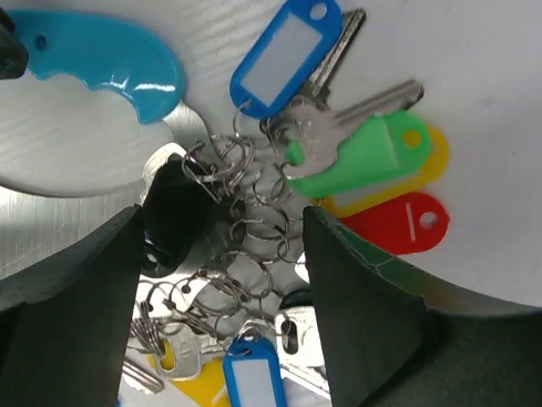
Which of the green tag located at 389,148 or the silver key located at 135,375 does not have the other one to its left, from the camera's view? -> the silver key
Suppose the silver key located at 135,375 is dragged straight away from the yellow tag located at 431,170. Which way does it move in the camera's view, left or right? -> left
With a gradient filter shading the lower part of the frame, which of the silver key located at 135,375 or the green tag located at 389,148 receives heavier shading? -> the silver key
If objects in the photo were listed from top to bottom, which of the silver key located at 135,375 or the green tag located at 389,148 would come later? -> the silver key
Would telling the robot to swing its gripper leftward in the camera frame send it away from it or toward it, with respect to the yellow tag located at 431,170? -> away from it
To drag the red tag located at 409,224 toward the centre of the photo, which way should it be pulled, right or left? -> left
